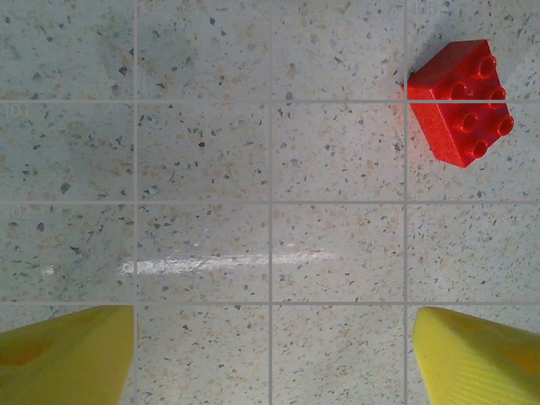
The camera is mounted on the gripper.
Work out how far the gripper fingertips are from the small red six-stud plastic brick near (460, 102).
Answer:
4.7 inches
